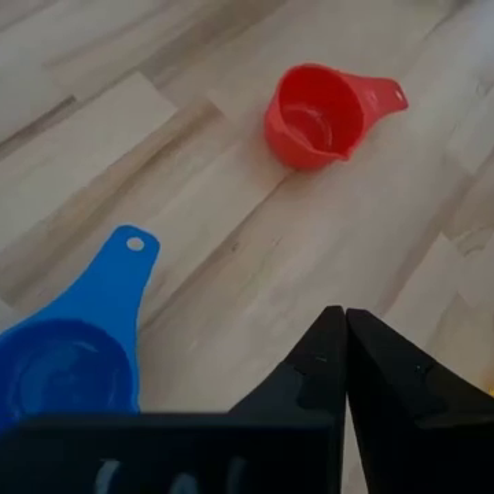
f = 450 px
**In the camera's view, which way, right or left, should the blue cup located at 51,378 be pushed to move it away from the gripper?
A) left B) right**
A

**Reading the image from left to right, which do you come to first, the blue cup located at 51,378 or the red cup located at 319,117?
A) the red cup B) the blue cup**
B

**Would the blue cup located at 51,378 have a bigger row number than the red cup located at 319,117 in an image array where row 0 is the top?
A) yes B) no**
A

**Dragging both straight at the camera, does the red cup located at 319,117 reach it after the blue cup located at 51,378?
A) yes B) no**
A

**After applying np.flipud to the image, which would appear lower, the red cup located at 319,117 or the blue cup located at 51,378?
A) the blue cup B) the red cup**
B

